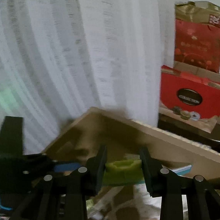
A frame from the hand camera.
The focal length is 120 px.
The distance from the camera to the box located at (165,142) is 172 millimeters.
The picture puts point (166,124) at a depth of 538 millimeters.
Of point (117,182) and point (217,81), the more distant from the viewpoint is point (217,81).
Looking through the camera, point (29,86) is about 237 millimeters away.
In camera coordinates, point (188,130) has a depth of 461 millimeters.
